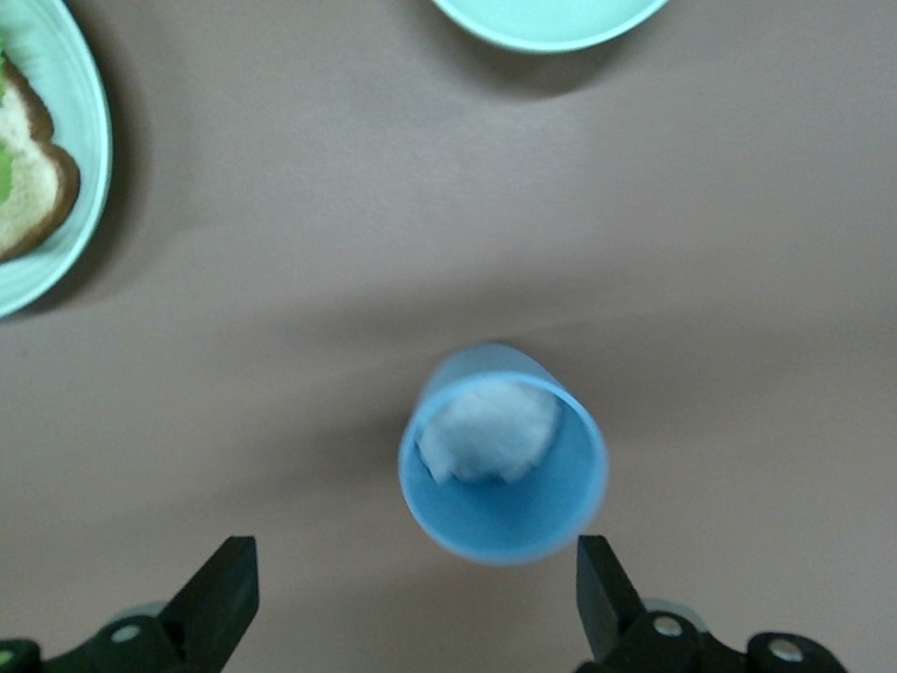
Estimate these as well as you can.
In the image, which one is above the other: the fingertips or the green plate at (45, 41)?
The green plate at (45, 41) appears above the fingertips in the image.
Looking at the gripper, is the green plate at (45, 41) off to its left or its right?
Hmm, left.
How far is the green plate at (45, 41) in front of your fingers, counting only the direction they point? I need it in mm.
About 109 mm along the axis.
